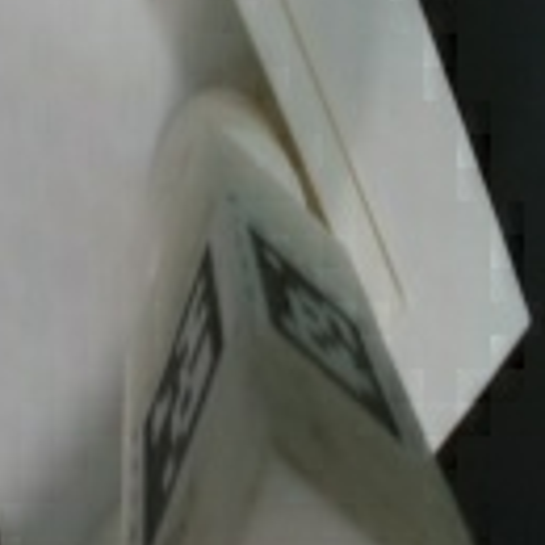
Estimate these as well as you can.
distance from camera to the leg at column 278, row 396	3 in
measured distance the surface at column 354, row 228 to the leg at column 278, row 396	3 in
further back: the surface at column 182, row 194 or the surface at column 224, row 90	the surface at column 224, row 90
